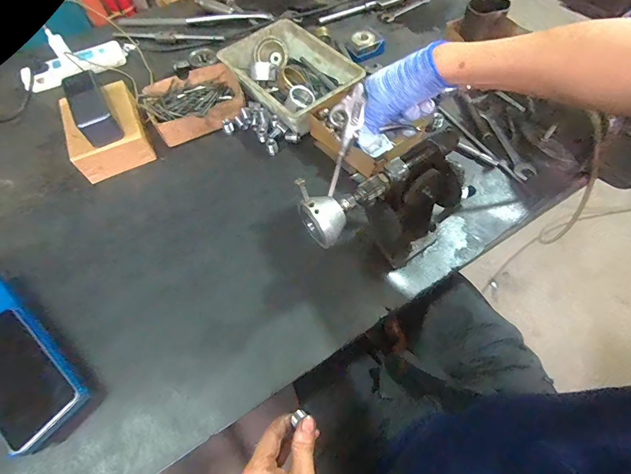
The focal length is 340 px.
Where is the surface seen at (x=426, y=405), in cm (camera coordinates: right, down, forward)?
(16.2, 24.5, 49.5)

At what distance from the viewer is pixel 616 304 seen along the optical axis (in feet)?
3.43

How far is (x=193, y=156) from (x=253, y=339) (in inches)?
14.41

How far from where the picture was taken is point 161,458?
15.16 inches

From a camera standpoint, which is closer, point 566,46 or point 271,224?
point 566,46

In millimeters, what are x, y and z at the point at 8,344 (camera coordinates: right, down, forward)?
(-367, 128, 408)

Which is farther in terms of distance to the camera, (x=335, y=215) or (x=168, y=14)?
(x=168, y=14)

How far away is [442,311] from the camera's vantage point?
22.46 inches

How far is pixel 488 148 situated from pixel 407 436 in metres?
0.47

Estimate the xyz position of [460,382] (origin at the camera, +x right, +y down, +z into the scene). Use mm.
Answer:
(214, 215, 503)

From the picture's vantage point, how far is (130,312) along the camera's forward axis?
463mm

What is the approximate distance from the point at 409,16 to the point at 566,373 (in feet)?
3.38

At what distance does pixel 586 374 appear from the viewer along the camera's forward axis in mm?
942

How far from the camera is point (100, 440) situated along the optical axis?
0.39 metres

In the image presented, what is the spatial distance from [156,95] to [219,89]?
0.397 feet

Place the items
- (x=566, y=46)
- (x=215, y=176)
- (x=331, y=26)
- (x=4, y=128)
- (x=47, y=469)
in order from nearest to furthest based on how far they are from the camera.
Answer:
(x=566, y=46) < (x=47, y=469) < (x=215, y=176) < (x=4, y=128) < (x=331, y=26)

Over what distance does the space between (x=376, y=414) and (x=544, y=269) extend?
89.4 cm

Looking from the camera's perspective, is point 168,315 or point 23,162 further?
point 23,162

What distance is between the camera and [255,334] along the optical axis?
46.4cm

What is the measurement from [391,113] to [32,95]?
76.0 cm

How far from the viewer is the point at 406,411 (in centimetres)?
49.4

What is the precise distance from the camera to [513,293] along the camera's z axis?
1073 millimetres

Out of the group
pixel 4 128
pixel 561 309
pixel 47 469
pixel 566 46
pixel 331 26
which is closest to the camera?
pixel 566 46
